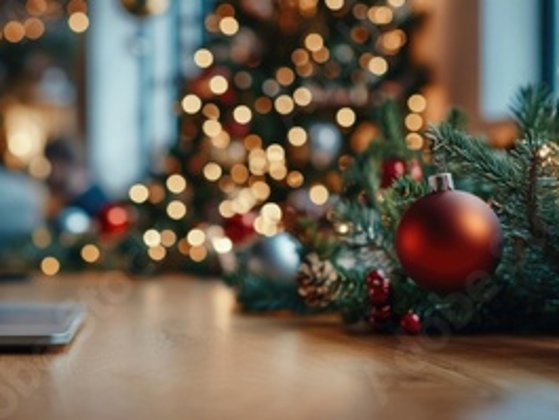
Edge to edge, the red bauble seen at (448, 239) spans 0.072 m.
